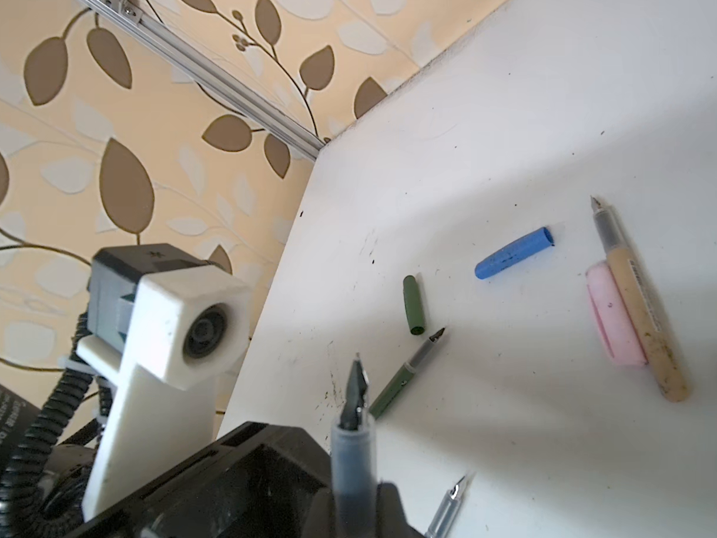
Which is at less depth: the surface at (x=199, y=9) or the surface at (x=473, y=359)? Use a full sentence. Between the surface at (x=199, y=9) and the surface at (x=473, y=359), the lens is nearest to the surface at (x=473, y=359).
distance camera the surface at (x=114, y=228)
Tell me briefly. The depth at the surface at (x=114, y=228) is 0.664 meters.
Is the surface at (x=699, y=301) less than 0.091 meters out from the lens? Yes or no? no
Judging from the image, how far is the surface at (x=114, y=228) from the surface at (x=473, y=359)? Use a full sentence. The distance separating the surface at (x=114, y=228) and the surface at (x=473, y=359) is roughly 0.637 meters.
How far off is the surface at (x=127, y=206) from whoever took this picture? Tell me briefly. The depth of the surface at (x=127, y=206) is 0.679 meters.
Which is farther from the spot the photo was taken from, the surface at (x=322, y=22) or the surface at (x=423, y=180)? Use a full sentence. Between the surface at (x=322, y=22) and the surface at (x=423, y=180), the more distant from the lens is the surface at (x=322, y=22).
